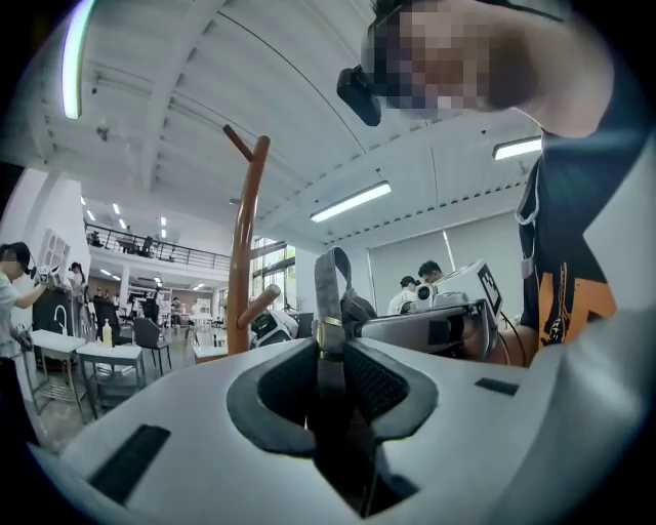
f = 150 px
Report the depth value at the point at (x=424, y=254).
9.8ft
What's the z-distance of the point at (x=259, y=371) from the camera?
0.2ft
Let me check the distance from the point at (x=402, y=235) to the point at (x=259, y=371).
11.6ft
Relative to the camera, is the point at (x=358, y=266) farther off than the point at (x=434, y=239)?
yes
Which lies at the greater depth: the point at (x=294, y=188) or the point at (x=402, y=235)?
the point at (x=402, y=235)
